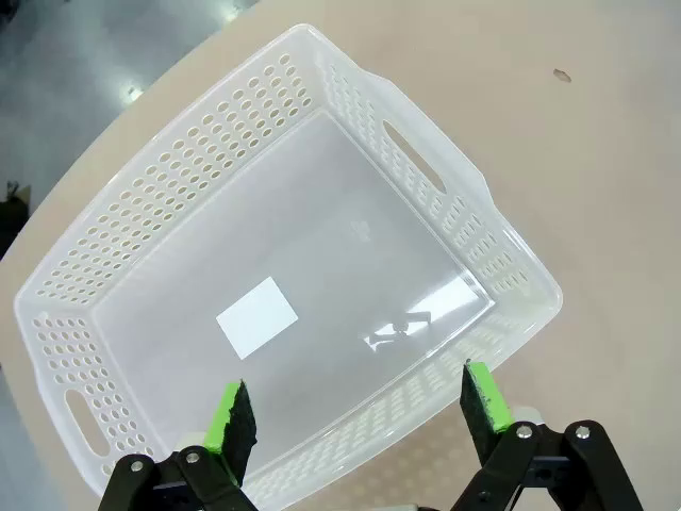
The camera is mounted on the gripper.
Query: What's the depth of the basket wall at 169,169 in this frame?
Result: 8.9 inches.
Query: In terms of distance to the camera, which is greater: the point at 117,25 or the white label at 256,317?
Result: The point at 117,25.
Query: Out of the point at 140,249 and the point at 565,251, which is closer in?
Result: The point at 565,251.
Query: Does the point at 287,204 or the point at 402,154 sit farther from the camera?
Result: The point at 287,204.
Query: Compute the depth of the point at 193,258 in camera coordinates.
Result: 10.5 inches.
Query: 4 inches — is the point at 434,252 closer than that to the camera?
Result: No.
